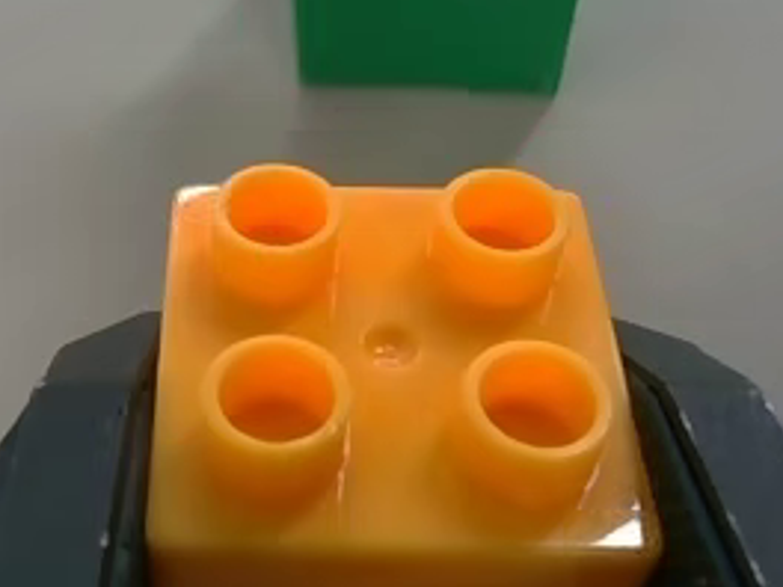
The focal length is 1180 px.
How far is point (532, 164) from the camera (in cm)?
13.2
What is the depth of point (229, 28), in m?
0.149
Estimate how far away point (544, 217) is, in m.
0.083
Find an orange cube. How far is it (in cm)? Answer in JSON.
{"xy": [395, 449], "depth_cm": 7.4}
